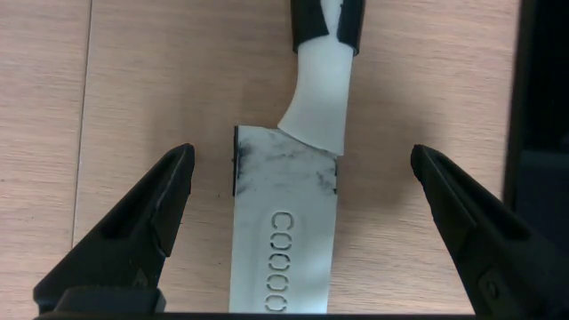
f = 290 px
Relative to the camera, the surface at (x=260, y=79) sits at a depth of 5.3 inches.
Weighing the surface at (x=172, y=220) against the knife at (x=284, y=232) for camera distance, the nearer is the surface at (x=172, y=220).
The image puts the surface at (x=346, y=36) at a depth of 4.9 inches.
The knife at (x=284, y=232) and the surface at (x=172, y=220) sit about 1.8 inches from each other.
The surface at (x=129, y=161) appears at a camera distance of 5.2 inches.
